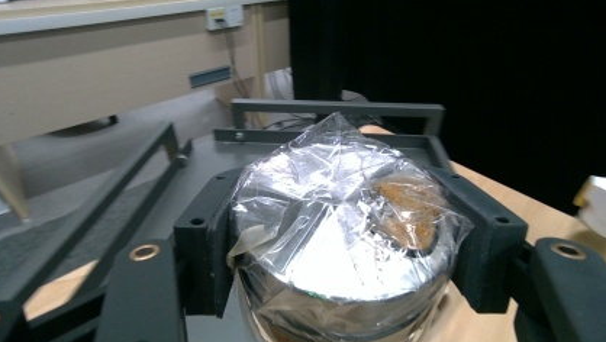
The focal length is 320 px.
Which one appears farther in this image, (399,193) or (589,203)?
(589,203)

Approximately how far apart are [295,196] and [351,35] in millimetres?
1354

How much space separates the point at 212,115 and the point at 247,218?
2.235m

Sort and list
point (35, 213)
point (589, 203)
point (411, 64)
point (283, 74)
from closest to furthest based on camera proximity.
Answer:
point (589, 203) < point (411, 64) < point (35, 213) < point (283, 74)

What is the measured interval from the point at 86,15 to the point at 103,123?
1.095m

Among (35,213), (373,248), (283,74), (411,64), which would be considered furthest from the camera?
(283,74)

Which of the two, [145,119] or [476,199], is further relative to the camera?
[145,119]

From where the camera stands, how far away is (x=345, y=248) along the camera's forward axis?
0.221 ft

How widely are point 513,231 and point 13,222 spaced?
1768mm

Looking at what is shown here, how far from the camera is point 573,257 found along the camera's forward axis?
6.1cm

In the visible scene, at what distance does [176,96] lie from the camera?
153.9 centimetres

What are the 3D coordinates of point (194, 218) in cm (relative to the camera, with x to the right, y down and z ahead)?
(-2.5, 1.1, 7.3)

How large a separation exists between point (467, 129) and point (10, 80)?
1493 mm

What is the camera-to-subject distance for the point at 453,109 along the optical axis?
0.921 meters

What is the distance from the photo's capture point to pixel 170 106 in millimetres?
2284

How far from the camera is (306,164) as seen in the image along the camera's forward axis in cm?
8.7

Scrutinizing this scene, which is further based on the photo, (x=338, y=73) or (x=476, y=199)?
(x=338, y=73)

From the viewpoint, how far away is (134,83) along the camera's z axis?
4.500 ft

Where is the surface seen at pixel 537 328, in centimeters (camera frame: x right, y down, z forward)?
(4.7, 3.1, 6.2)

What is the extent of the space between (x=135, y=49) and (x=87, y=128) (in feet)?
3.170

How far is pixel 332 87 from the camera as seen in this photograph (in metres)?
1.402

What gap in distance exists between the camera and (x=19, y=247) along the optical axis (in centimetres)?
121.2

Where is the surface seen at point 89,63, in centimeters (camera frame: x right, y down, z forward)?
(-83.2, -42.1, 121.3)
